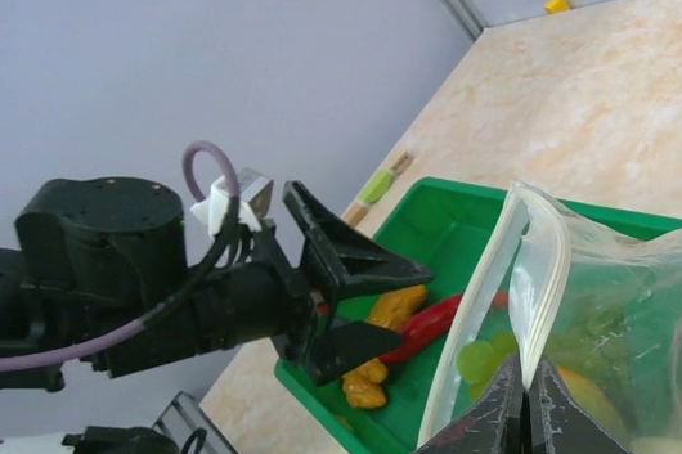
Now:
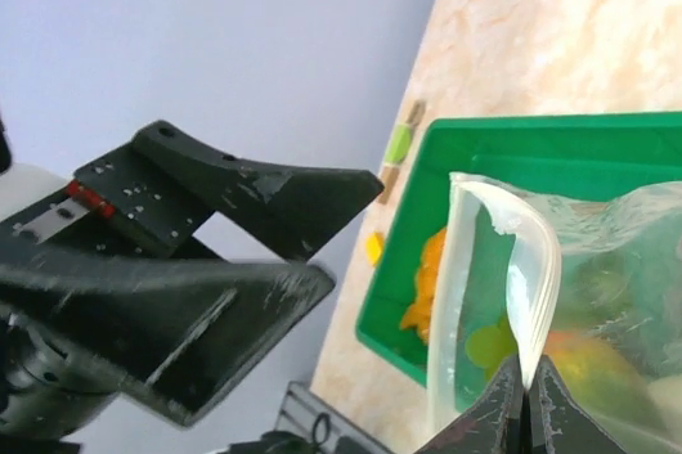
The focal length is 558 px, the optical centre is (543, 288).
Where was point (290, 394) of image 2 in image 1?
[174, 405]
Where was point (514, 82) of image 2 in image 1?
[504, 159]
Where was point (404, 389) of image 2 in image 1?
[303, 424]
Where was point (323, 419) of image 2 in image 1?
[199, 437]
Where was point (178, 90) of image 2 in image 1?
[176, 71]
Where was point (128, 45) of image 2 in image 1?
[142, 15]
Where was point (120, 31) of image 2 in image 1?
[140, 1]
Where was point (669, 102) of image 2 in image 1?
[643, 210]
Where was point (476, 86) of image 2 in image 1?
[467, 154]
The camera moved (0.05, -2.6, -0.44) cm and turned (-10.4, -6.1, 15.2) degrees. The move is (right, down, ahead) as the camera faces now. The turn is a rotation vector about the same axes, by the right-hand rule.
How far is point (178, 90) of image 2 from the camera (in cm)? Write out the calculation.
In image 1: (176, 71)
Lens distortion: small
Corrected for the turn = (176, 71) rotated by (10.4, 6.1, -15.2) degrees = (177, 67)
Disparity in y = 67 - 90 = -23 px
Pixels from centre = 67 - 288 = -221 px
Depth = (focal length * move down - pixels from centre * move ahead) / disparity = (558 * (-2.6) - (-221) * (-0.44)) / (-23) = (-1450.8 - 97.24) / (-23) = -1548.04 / (-23) = 67.3 cm
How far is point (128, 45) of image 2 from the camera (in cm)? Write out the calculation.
In image 1: (142, 15)
Lens distortion: too large to triangulate
Estimated depth ~ 63.9 cm
